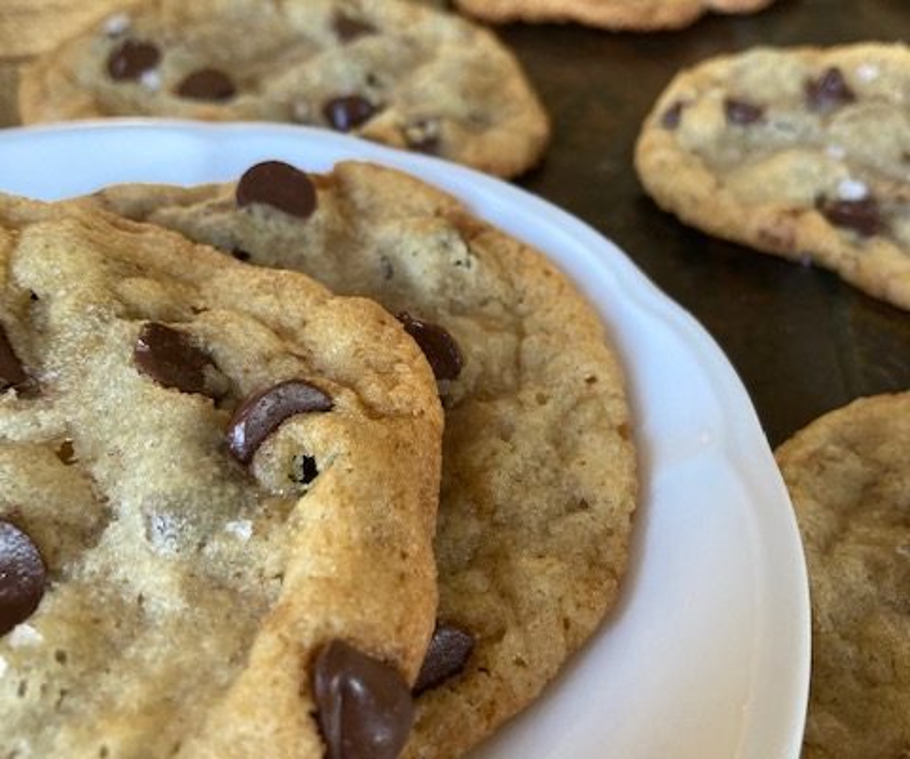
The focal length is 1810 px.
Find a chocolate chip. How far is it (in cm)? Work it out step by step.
Pixel: (272, 414)
Edge pixels: (228, 443), (317, 388)
Span in pixels = √((317 - 228)² + (443 - 388)²) = 105 px
Physical span ≈ 1.0 cm
Depth = focal length × physical span / span in pixels = 1810 × 1.0 / 105 = 17.2 cm
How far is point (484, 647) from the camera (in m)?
0.18
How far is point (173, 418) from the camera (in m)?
0.17
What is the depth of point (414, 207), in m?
0.23
